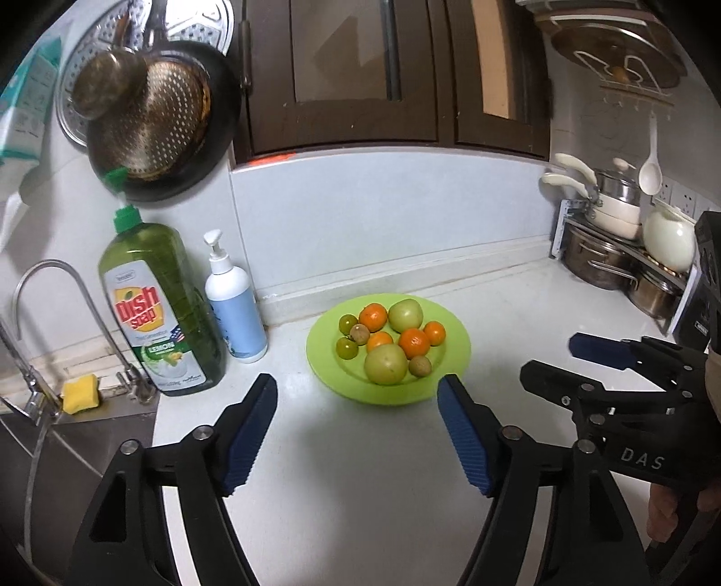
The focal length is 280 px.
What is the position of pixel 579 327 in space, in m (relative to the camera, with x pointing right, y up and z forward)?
(0.395, -0.038, 0.373)

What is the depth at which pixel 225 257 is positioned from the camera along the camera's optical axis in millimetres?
296

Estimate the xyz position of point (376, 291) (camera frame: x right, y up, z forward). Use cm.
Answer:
(3.3, 2.5, 47.1)

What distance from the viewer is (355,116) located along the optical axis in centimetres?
37.8

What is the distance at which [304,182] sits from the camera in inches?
13.85

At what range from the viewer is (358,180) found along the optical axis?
376mm

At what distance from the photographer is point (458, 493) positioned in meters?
0.201

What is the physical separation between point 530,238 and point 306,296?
0.545 metres

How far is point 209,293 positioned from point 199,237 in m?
0.100

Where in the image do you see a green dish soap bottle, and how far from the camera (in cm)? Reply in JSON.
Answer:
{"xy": [158, 311], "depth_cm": 24.2}

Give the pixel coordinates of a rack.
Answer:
(637, 252)

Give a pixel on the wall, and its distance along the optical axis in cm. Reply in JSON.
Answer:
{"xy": [203, 207], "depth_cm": 31.6}

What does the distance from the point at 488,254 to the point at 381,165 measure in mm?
299

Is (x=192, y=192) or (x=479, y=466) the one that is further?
(x=192, y=192)

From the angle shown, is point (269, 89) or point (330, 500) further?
point (269, 89)

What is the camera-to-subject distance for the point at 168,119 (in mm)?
204

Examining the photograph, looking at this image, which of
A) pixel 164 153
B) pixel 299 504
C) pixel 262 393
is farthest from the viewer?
pixel 164 153

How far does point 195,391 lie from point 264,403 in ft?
0.943

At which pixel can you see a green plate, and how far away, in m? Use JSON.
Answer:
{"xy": [455, 361], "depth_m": 0.326}

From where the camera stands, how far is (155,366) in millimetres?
269

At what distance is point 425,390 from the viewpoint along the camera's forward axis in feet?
0.965

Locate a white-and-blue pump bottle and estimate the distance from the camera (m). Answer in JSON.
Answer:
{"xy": [235, 307], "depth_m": 0.310}
